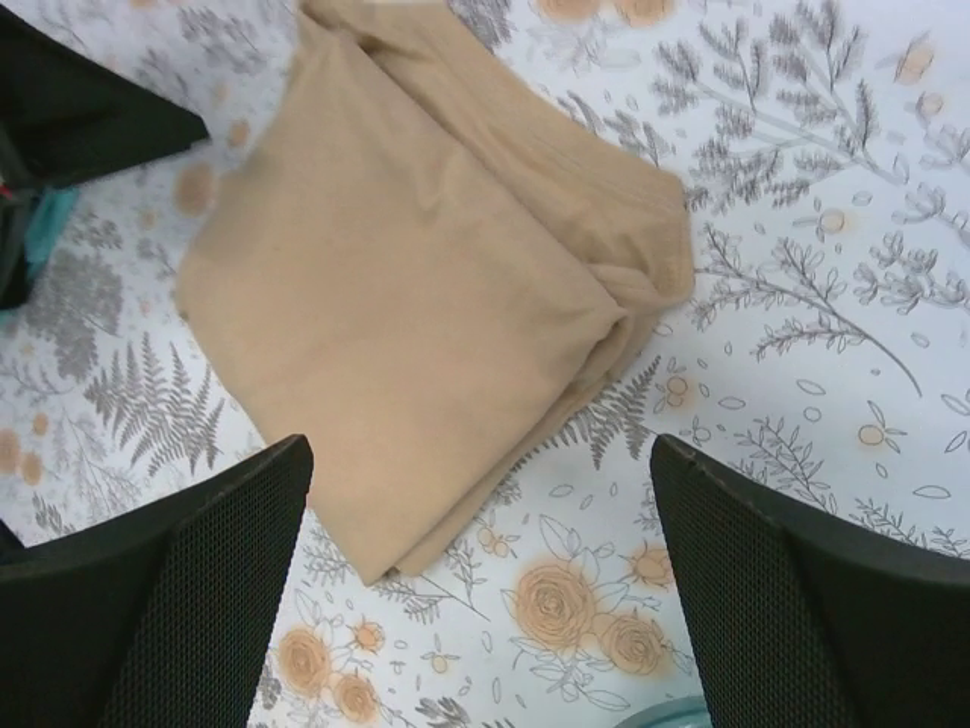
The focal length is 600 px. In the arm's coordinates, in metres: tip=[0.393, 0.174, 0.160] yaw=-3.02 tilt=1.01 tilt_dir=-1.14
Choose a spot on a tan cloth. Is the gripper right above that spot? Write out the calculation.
Tan cloth: at (429, 266)
Going straight down, the gripper lands at: (622, 429)
Error right in the image ≈ -0.087 m
Error up in the image ≈ 0.080 m
Image right, in the arm's axes = (cos(yaw), sin(yaw)) = (cos(-3.02), sin(-3.02)) = (-0.993, -0.121)
Image up, in the arm's axes = (-sin(yaw), cos(yaw)) = (0.121, -0.993)
Move = error right × image right + error up × image up = -0.087 × (-0.993, -0.121) + 0.080 × (0.121, -0.993) = (0.096, -0.069) m
Goal = tip + move = (0.393, 0.174) + (0.096, -0.069) = (0.489, 0.105) m
Length of the move = √(0.096² + (-0.069)²) = 0.118 m
Lined up (within 0.02 m)? 0.118 ≥ 0.02, so no
